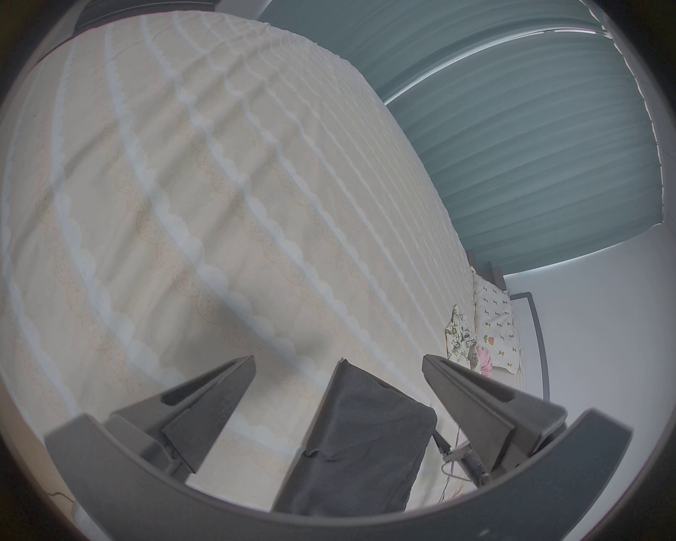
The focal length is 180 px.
Please tell me the depth of the surface at (x=282, y=398) as seen from the camera. Measure in cm.
Answer: It's 13.9 cm away.
Say which is more distant from the camera: the surface at (x=294, y=412) or the surface at (x=441, y=163).
Answer: The surface at (x=441, y=163) is deeper.
Quick one: how much further out is the surface at (x=332, y=129) than the surface at (x=206, y=146)? Measure in cm.
Answer: Something like 16.9 cm.
depth from camera for the surface at (x=210, y=188)
Measure in cm.
Answer: Looks like 13.5 cm.
what depth is the surface at (x=400, y=120) at
Measure in cm.
Answer: About 105.2 cm.
Can you measure the surface at (x=294, y=412) to the surface at (x=332, y=129)? Measure in cm.
Answer: My estimate is 43.9 cm.
How distant is the surface at (x=441, y=163) from the surface at (x=206, y=146)? Measure in cm.
Answer: Just about 149.2 cm.
What's the length of the vector from the surface at (x=282, y=398) to the surface at (x=400, y=120)? Measure in cm.
Answer: That's roughly 158.7 cm.
